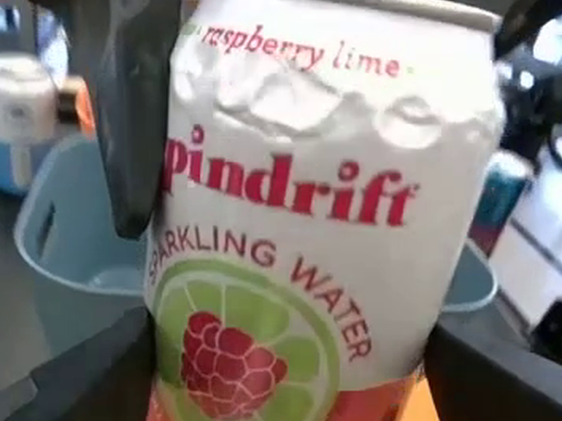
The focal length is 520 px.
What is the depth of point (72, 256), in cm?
37.2
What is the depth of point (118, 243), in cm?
41.7
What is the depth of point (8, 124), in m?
0.461
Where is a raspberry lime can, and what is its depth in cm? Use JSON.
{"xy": [335, 110], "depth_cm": 7.3}
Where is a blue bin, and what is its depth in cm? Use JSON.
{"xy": [84, 261], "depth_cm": 39.7}
